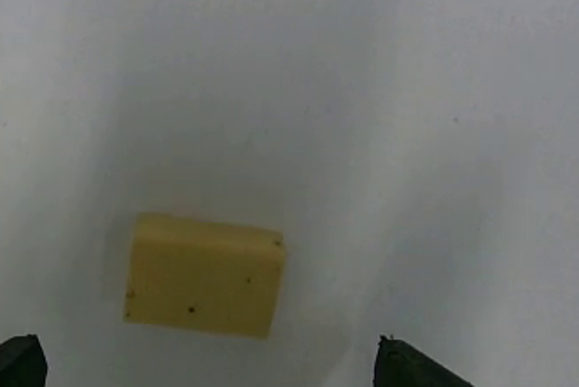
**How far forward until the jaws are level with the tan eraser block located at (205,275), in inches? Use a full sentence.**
Projected onto the approach axis, the distance from the fingertips to the tan eraser block located at (205,275) comes to 0.4 in.

